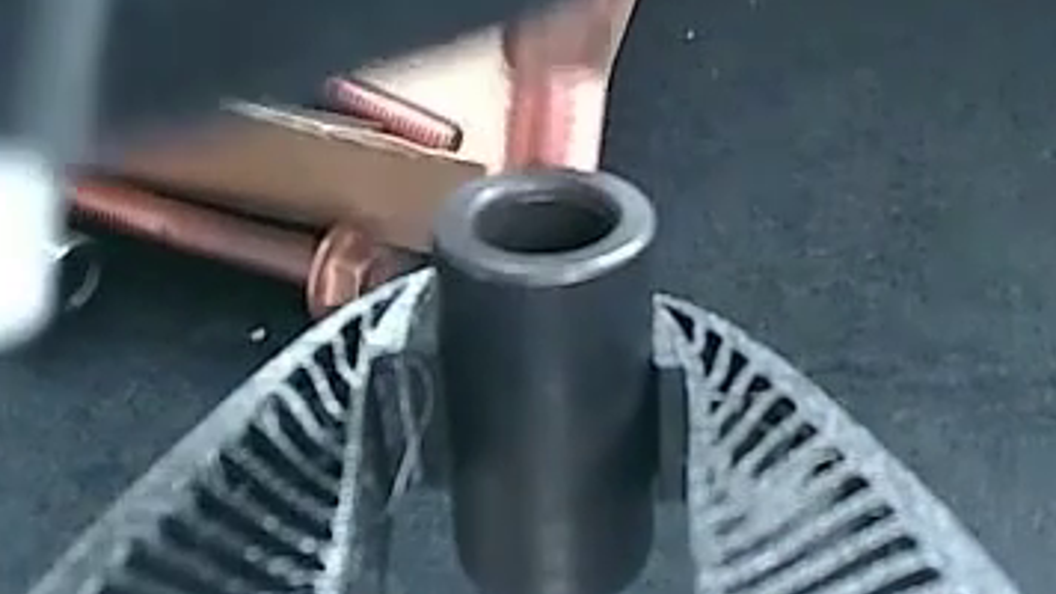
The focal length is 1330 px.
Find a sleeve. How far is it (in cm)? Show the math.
Position in the image: (541, 387)
Edge pixels: (437, 389), (657, 389)
Size in pixels = 657 - 437 = 220 px
Physical size ≈ 2.0 cm
Depth = focal length · physical size / size in pixels = 1330 · 2.0 / 220 = 12.1 cm
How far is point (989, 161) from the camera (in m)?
0.290
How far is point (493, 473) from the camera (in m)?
0.121
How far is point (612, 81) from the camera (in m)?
0.305
